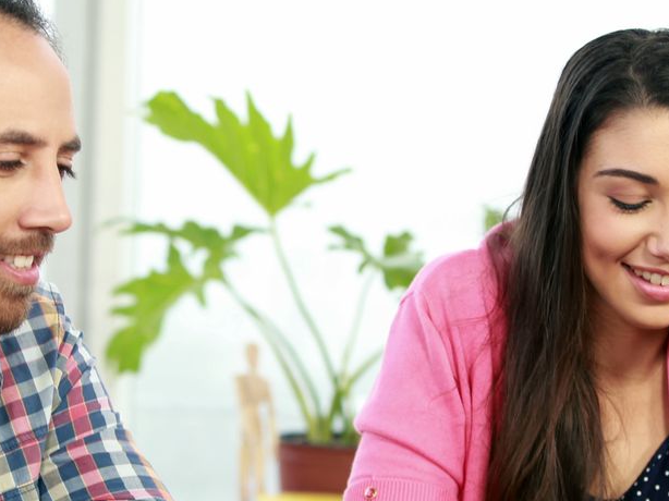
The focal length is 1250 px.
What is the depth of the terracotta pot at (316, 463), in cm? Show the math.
Opposite edges: (277, 457), (354, 457)
True size ≈ 18.0 cm
Apparent size = 354 - 277 = 77 px
Distance = focal length * true size / apparent size = 1250 * 18.0 / 77 = 292.2 cm
